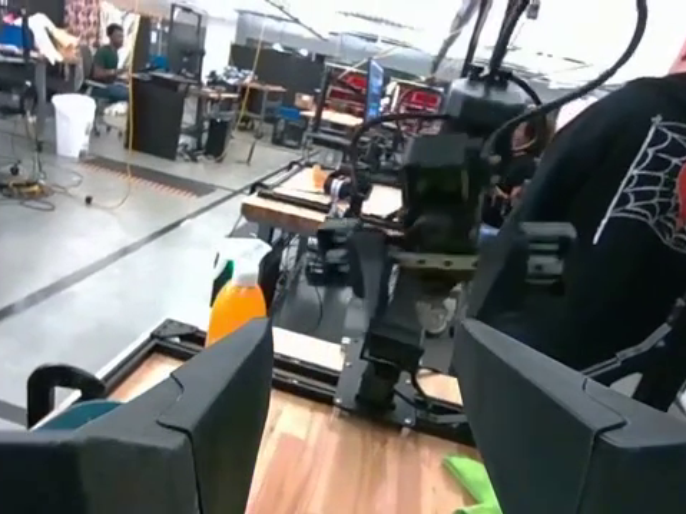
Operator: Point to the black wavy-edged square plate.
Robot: not in view
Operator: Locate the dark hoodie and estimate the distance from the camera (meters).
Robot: (640, 215), 0.769 m
